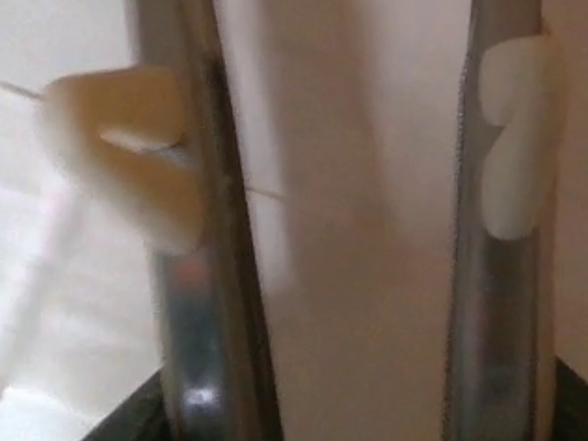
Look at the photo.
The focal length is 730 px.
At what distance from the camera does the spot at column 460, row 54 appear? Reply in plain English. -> Estimated at 14.7 centimetres.
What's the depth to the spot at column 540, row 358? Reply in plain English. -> Estimated at 8.6 centimetres.
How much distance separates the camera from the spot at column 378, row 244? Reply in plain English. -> Approximately 14.9 centimetres.
